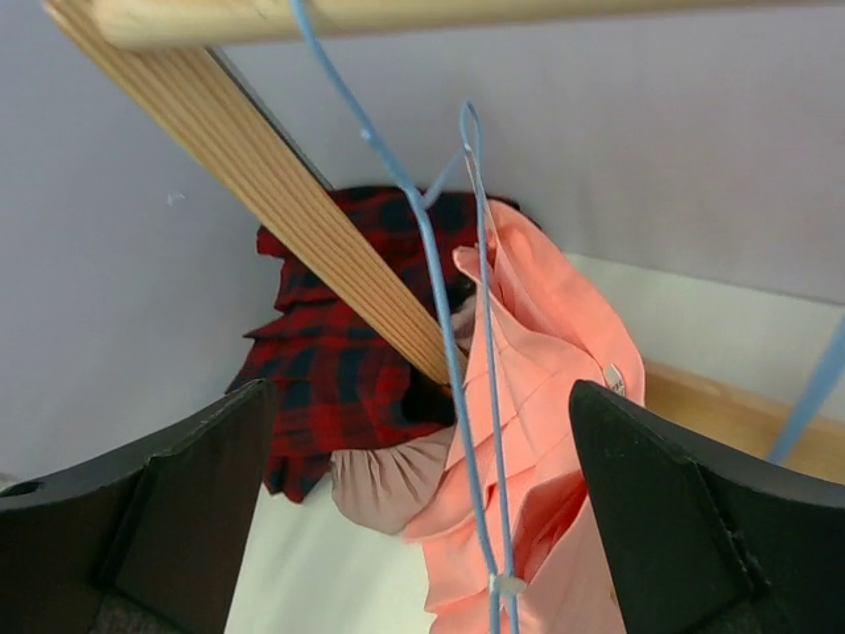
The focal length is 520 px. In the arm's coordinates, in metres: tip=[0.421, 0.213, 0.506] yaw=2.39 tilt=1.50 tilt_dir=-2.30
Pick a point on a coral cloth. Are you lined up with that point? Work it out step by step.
Coral cloth: at (559, 336)
Spot straight below the gripper: (565, 541)
Offset right in the image ≈ 0.018 m
Offset up in the image ≈ 0.142 m
Image right, in the arm's axes = (cos(yaw), sin(yaw)) = (cos(2.39), sin(2.39)) = (-0.731, 0.683)
Image up, in the arm's axes = (-sin(yaw), cos(yaw)) = (-0.683, -0.731)
Move = offset right × image right + offset up × image up = 0.018 × (-0.731, 0.683) + 0.142 × (-0.683, -0.731) = (-0.110, -0.092) m
Goal = tip + move = (0.421, 0.213) + (-0.110, -0.092) = (0.311, 0.121) m
Distance to move = √((-0.110)² + (-0.092)²) = 0.143 m
Lined up (within 0.02 m)? 0.143 ≥ 0.02, so no
